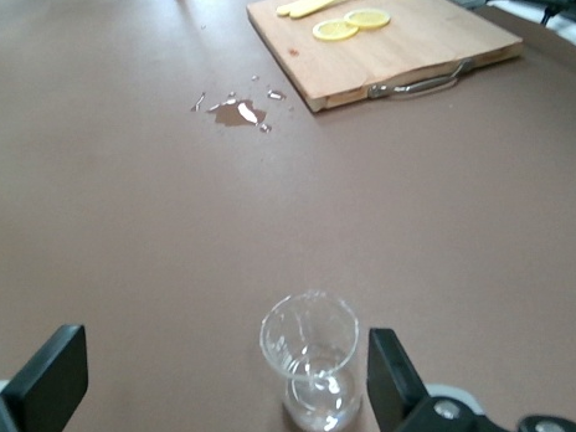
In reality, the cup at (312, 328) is 4.6 cm wide.
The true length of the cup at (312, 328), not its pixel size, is 8.3 cm.
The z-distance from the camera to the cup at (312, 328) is 29.6 cm.
